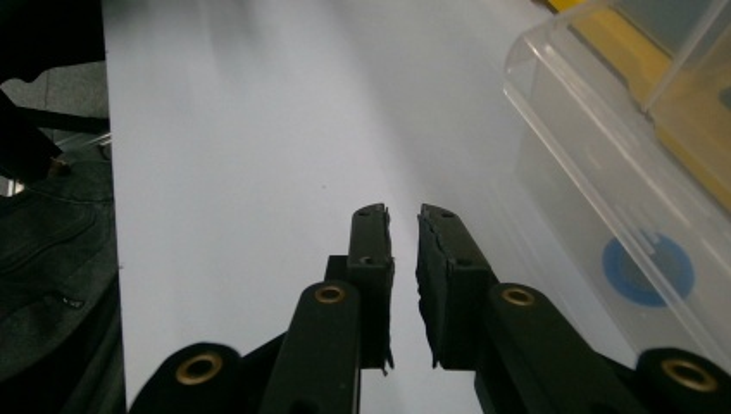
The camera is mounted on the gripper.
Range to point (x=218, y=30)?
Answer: Approximately 298 millimetres
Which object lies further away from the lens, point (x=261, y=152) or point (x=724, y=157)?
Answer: Point (x=261, y=152)
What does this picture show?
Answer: It shows a black gripper above a white table, with a clear plastic container off to the right.
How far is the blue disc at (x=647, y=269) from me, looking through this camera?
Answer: Approximately 163 millimetres
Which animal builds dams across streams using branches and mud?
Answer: Beavers build dams from branches and mud.
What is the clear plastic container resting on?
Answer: The white tabletop
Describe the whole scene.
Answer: A black two-fingered gripper reaches over a white tabletop. On the right is a clear plastic container with a round blue object and something yellow by it. On the left, past the table's edge, there is dark fabric and a bit of grey floor.
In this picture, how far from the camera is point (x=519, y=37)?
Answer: Approximately 227 millimetres
